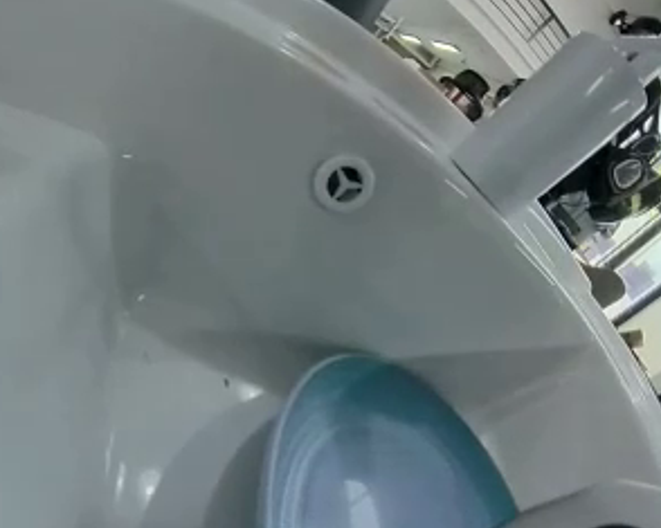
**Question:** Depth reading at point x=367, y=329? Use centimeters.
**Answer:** 21cm.

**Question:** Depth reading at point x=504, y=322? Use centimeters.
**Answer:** 24cm.

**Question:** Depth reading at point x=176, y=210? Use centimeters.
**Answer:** 14cm.

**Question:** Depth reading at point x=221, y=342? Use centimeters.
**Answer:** 18cm.

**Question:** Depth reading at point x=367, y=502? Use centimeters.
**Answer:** 16cm.

